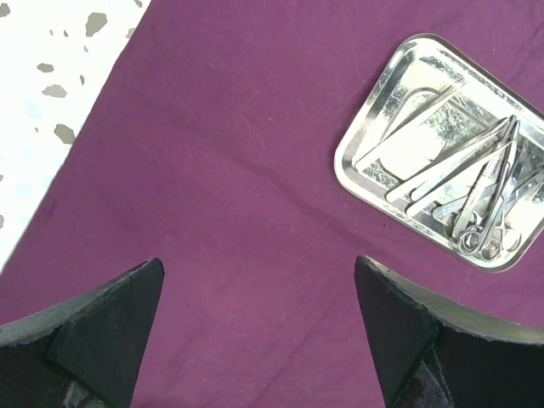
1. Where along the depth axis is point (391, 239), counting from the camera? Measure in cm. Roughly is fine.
around 36 centimeters
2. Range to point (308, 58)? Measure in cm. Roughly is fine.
around 31 centimeters
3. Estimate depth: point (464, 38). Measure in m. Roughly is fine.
around 0.32 meters
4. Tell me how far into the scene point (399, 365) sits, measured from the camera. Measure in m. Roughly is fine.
around 0.10 meters
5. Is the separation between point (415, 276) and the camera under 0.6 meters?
yes
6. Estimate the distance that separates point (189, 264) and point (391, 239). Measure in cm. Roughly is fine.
around 22 centimeters
